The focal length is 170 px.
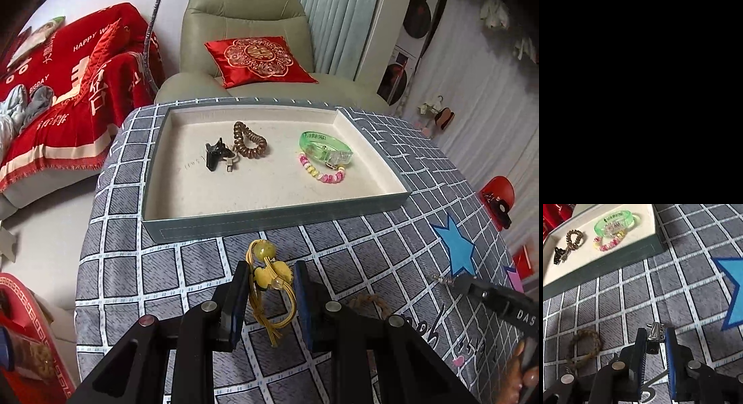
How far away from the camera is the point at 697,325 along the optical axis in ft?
0.51

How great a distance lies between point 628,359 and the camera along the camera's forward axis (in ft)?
0.28

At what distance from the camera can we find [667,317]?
174 millimetres

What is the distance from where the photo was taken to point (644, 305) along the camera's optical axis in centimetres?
19.2

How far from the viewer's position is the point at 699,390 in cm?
6.1

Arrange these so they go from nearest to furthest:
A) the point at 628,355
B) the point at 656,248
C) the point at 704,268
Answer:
1. the point at 628,355
2. the point at 704,268
3. the point at 656,248

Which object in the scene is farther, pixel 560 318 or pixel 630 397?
pixel 560 318

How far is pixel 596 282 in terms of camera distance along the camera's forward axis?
246 mm

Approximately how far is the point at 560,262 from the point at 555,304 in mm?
108

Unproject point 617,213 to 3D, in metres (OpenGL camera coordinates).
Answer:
(-0.053, 0.176, -0.294)

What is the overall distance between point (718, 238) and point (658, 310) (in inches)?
4.81

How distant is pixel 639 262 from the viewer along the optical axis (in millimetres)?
226

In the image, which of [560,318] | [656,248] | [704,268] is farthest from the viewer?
[560,318]

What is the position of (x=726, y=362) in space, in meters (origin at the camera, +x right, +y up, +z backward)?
(0.073, -0.054, -0.129)

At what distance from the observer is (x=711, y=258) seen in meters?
0.18

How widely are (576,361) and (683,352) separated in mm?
159

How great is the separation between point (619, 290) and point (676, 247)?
0.10 m

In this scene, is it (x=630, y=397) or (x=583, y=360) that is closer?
(x=630, y=397)

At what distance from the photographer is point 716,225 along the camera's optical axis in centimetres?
20.1

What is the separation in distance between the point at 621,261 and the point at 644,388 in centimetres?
16.2

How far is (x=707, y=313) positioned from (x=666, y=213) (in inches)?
7.70

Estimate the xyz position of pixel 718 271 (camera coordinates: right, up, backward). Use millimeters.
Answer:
(84, 36, -172)

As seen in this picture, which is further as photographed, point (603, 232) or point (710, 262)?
point (603, 232)
